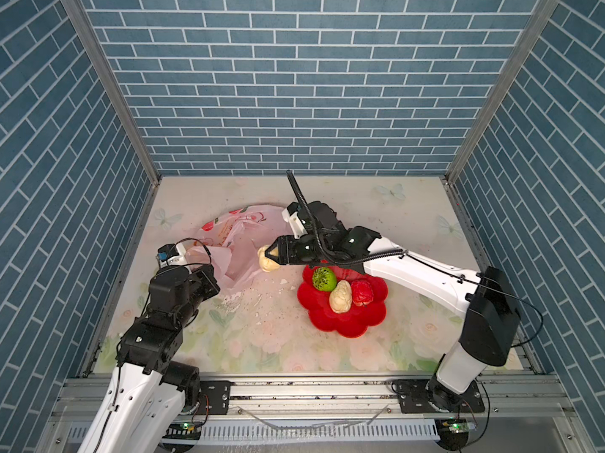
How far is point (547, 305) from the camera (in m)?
0.817
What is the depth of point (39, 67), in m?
0.701
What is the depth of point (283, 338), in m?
0.849
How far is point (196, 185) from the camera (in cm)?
122.2
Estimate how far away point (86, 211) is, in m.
0.857
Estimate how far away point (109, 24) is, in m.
0.837
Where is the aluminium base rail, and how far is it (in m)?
(546, 416), 0.751 m
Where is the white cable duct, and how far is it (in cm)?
(404, 427), 71.8 cm
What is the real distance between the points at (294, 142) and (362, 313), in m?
0.629
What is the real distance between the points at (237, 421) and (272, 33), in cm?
98.9
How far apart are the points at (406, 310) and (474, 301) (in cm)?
48.1
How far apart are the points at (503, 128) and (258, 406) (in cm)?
106.5
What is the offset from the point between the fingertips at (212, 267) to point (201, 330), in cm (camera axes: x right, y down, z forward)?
-5.4, 19.5, 9.2
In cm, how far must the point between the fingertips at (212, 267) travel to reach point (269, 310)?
23.6
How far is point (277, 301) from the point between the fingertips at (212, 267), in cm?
24.9
